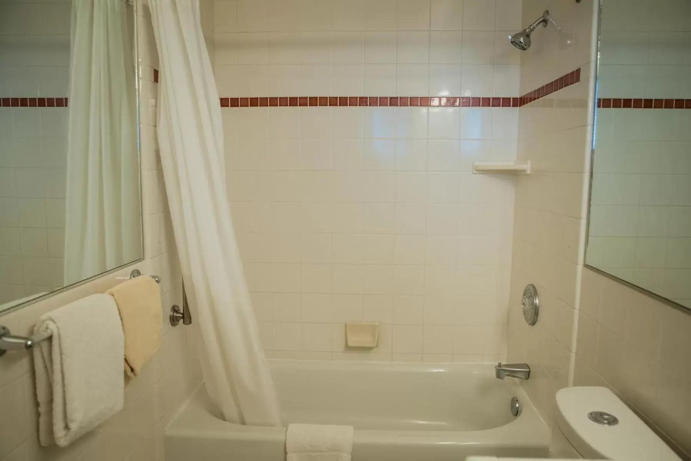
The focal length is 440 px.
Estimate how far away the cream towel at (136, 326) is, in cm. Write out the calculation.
Edge pixels: (117, 285), (138, 374)
Real size: about 27.5 cm
Size in pixels = sqrt((138 - 117)^2 + (374 - 285)^2) = 91 px
Distance from the camera = focal length * real size / size in pixels = 440 * 27.5 / 91 = 133.0 cm
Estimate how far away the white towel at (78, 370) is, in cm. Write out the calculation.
Edge pixels: (78, 299), (78, 438)
Real size: about 34.5 cm
Size in pixels = 438 - 299 = 139 px
Distance from the camera = focal length * real size / size in pixels = 440 * 34.5 / 139 = 109.2 cm
